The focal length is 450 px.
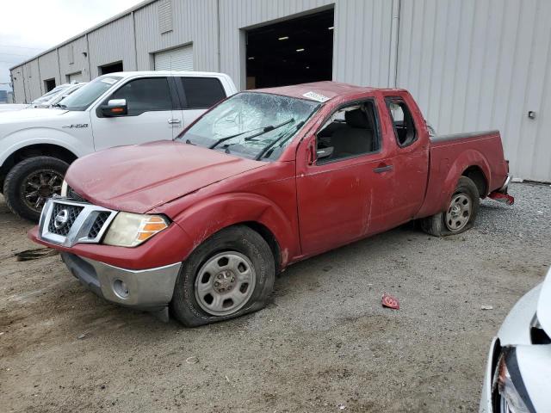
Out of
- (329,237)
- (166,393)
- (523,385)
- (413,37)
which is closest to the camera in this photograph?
(523,385)

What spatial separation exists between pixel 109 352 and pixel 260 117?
2.35m

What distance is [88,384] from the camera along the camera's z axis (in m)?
2.71

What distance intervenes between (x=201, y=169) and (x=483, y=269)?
3.01 m

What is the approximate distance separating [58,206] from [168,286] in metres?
1.15

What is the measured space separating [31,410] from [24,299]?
5.32 ft

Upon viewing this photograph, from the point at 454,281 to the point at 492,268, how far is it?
623 millimetres

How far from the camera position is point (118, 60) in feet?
73.0

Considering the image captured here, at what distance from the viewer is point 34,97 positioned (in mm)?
41188

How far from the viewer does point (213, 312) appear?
3.28m

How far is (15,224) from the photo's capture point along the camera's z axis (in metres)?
6.24

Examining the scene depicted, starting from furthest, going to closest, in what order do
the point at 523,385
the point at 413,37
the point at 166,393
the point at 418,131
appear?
1. the point at 413,37
2. the point at 418,131
3. the point at 166,393
4. the point at 523,385

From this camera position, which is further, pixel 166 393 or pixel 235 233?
pixel 235 233

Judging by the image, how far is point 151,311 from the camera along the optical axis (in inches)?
121

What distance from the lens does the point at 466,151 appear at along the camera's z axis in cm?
527

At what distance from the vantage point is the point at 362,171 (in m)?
4.05

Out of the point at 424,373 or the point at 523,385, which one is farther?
the point at 424,373

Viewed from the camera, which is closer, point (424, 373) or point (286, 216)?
point (424, 373)

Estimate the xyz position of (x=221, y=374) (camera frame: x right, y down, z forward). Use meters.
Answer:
(-0.34, 1.05, 2.79)

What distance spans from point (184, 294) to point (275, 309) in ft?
2.83

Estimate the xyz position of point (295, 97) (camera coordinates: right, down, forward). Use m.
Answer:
(0.19, -1.01, 4.16)

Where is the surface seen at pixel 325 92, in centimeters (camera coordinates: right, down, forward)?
(47, -107, 420)

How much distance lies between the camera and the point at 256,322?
3.41 meters
